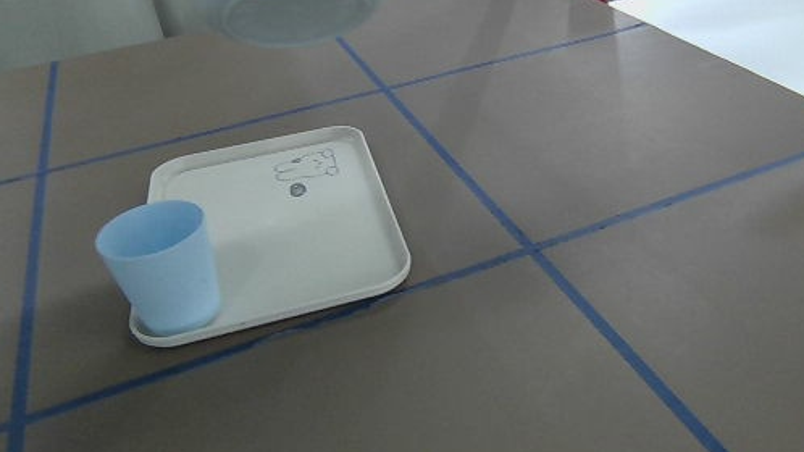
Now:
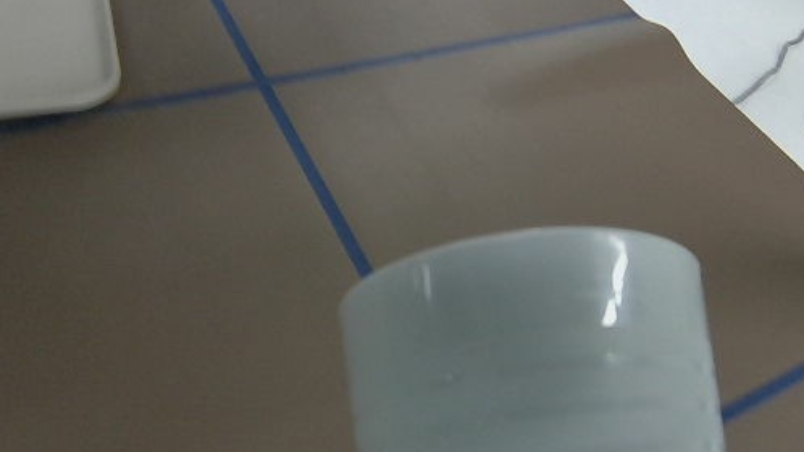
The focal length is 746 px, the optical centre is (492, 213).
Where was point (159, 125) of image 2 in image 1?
[450, 297]
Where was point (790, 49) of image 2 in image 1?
out of view
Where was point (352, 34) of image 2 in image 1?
[600, 194]
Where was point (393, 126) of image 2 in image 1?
[663, 269]
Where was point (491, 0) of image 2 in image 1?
[722, 143]
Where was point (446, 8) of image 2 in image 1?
[681, 158]
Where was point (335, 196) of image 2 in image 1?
[626, 340]
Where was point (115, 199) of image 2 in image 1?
[427, 367]
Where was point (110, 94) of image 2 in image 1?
[404, 277]
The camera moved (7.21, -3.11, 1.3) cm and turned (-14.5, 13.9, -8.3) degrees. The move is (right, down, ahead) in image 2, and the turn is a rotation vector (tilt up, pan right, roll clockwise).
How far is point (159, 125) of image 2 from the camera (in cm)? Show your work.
Match in image 1: (450, 297)
Lens distortion: small
With the camera's turn undone = (450, 297) rotated by (14.5, -13.9, 8.3) degrees = (263, 85)
Parallax in x = 263 - 159 = 104 px
Pixels from centre = 263 - 492 = -229 px
Depth = (focal length · move right - pixels from centre · move ahead) / parallax = (746 · 7.21 - (-229) · 1.3) / 104 = (5378.66 - (-297.7)) / 104 = 5676.36 / 104 = 54.6 cm
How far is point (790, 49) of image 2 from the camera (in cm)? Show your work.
Match in image 1: out of view, so can't triangulate
Depth ≈ 100.6 cm
